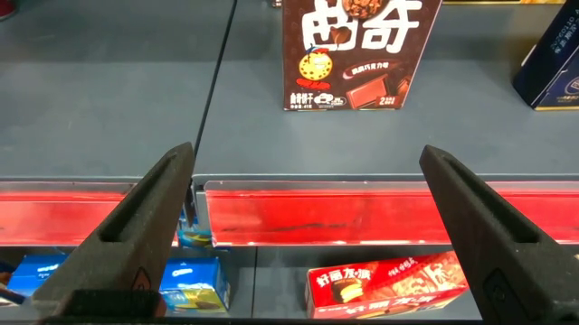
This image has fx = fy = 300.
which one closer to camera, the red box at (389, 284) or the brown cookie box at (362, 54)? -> the brown cookie box
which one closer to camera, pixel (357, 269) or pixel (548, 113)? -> pixel (548, 113)
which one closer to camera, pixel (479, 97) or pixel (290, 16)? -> pixel (290, 16)
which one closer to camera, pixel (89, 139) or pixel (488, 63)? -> pixel (89, 139)
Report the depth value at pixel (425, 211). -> 18.6 centimetres
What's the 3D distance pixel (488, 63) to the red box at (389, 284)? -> 32.8 centimetres
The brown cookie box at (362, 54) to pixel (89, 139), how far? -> 19.4 centimetres
